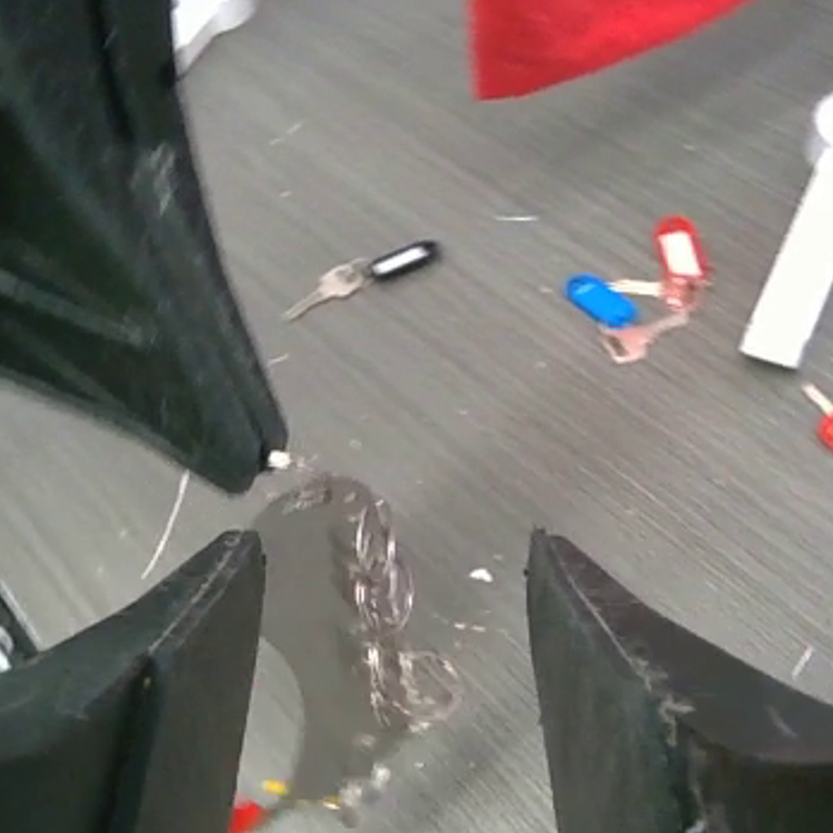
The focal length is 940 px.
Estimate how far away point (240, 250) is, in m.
0.611
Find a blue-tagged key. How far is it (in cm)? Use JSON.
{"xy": [587, 293], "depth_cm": 54.6}
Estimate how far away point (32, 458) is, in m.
0.551
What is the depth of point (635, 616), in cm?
10.3
